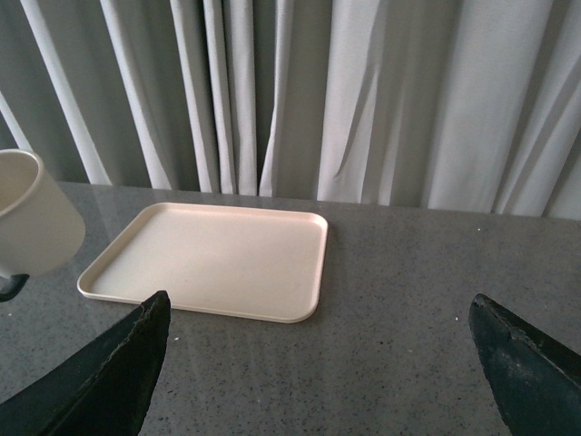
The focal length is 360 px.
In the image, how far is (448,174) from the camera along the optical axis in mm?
570

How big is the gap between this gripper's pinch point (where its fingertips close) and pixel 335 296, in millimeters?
356

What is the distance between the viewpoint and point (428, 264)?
0.497m

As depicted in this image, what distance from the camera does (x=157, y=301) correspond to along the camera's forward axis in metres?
0.091

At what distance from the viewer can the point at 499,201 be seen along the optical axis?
58.3cm

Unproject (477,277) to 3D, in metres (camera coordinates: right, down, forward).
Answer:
(0.246, 0.073, 0.472)

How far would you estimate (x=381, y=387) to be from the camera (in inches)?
13.48

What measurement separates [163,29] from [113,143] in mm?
248

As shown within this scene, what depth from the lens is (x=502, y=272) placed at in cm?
47.9

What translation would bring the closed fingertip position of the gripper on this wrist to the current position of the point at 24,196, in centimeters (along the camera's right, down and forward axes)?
(-19.3, -4.0, 14.7)

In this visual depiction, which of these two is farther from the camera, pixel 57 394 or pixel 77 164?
pixel 77 164

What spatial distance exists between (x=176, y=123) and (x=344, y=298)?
1.419 feet

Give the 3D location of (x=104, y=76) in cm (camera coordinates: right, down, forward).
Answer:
(-32.6, -25.4, 62.8)

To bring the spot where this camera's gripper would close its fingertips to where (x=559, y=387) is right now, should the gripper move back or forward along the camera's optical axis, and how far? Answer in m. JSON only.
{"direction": "back", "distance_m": 0.030}

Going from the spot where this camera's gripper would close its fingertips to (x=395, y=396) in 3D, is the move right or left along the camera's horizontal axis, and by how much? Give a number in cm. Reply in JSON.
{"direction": "right", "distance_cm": 8.9}

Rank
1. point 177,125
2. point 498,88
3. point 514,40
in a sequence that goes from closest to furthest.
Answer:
point 514,40, point 498,88, point 177,125

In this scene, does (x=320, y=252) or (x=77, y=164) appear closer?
(x=320, y=252)

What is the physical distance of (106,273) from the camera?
491 mm

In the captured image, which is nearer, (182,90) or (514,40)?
(514,40)

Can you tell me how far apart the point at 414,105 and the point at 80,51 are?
55.0 centimetres

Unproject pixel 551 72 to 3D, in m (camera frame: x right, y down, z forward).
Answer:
(0.334, -0.192, 0.458)

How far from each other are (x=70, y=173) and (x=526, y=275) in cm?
84.1

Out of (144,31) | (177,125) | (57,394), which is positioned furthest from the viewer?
(177,125)

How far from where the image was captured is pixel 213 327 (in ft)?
1.346

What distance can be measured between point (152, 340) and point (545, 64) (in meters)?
0.566

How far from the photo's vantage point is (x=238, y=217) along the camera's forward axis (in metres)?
0.609

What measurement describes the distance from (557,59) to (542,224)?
9.95 inches
